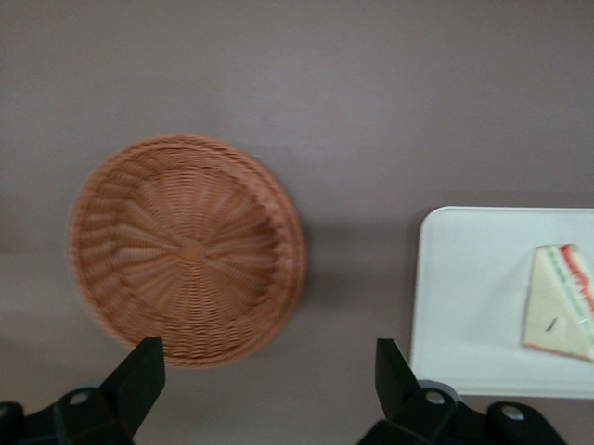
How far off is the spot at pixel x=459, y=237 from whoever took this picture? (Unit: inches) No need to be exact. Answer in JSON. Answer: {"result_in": 19}
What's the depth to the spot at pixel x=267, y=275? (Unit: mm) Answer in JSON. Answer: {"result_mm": 477}
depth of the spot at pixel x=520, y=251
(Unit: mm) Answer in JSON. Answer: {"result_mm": 472}
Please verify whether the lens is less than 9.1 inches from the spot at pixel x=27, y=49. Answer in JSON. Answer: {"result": false}
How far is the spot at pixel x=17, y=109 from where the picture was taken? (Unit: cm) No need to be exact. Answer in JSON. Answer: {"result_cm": 47}
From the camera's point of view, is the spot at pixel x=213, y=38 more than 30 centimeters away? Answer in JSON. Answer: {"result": true}
